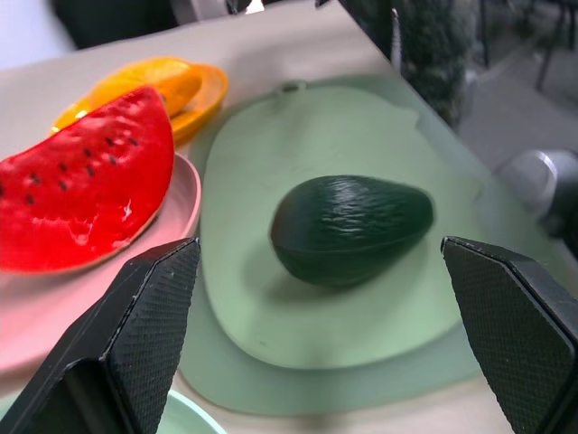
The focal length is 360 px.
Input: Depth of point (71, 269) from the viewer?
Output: Depth: 21.6 centimeters.
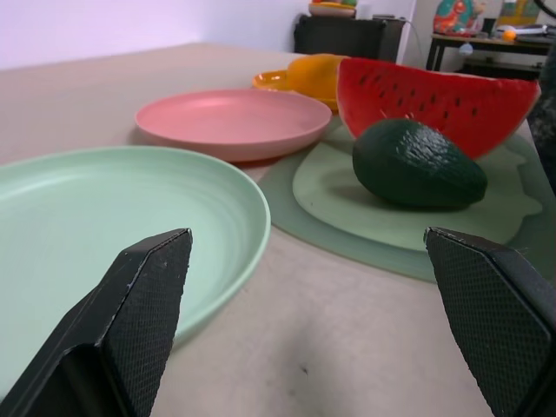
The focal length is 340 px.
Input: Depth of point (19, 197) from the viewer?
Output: Depth: 21.9 centimeters.
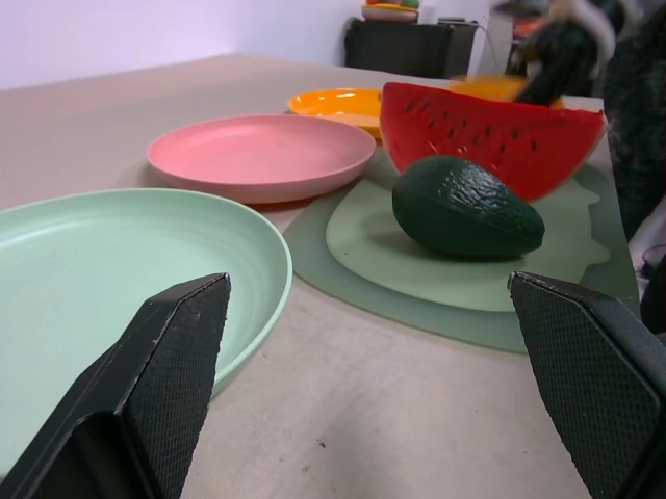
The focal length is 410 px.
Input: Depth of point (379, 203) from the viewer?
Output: Depth: 30.4 centimeters.
